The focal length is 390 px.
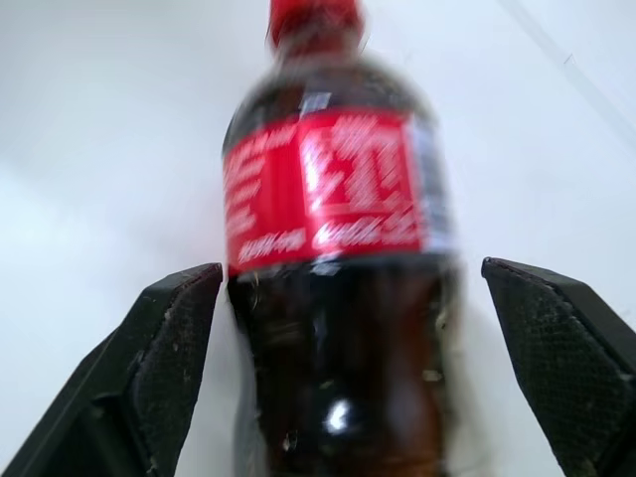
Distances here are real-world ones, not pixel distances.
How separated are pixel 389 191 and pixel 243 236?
3.5cm

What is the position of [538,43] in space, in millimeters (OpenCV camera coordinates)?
(110, -96, 191)

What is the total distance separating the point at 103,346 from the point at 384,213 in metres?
0.06

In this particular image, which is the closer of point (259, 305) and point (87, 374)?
point (87, 374)

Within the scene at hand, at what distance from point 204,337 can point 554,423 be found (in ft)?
0.24

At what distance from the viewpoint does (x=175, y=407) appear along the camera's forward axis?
0.07 m

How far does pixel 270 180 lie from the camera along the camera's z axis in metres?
0.09

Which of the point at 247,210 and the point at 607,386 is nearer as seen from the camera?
the point at 607,386

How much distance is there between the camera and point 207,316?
90 millimetres

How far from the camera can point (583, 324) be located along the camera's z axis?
6.6cm

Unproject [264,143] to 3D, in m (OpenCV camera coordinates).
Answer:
(-0.011, -0.022, 0.091)

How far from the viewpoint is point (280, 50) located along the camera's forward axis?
0.11m

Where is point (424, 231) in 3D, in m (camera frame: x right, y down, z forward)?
(0.025, -0.002, 0.089)

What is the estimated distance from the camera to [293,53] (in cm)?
10.5

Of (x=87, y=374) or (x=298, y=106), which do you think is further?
(x=298, y=106)

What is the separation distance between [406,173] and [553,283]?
3.8 cm

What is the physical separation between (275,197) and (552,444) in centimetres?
7.4

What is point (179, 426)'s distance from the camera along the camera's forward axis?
0.243 feet

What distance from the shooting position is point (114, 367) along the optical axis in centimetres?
6.1

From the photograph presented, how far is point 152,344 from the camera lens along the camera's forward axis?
2.55 inches
